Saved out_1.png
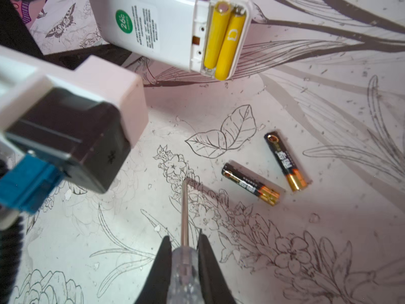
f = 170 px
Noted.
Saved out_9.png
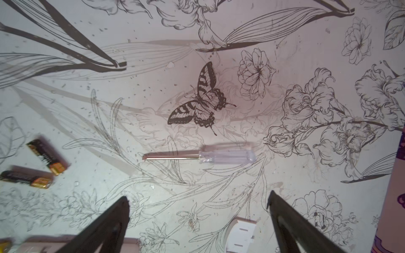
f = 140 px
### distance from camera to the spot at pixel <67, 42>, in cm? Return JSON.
{"answer_cm": 15.7}

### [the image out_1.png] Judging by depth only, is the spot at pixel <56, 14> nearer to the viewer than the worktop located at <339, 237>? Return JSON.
{"answer": false}

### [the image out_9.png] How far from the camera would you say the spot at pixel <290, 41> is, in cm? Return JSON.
{"answer_cm": 20.1}

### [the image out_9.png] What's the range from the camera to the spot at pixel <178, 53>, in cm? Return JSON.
{"answer_cm": 17.7}

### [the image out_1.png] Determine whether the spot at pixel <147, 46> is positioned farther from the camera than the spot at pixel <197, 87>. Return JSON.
{"answer": false}

